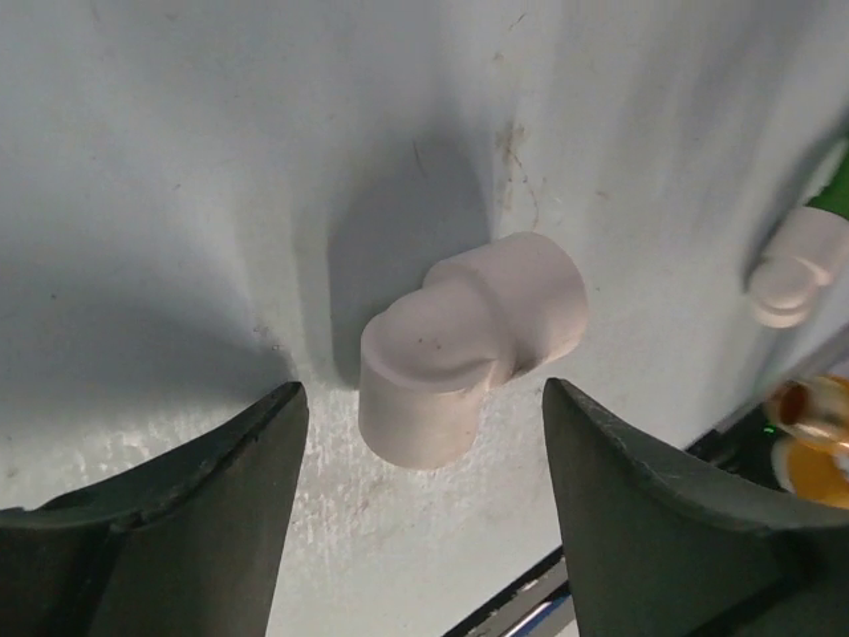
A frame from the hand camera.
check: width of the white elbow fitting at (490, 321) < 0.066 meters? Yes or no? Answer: Yes.
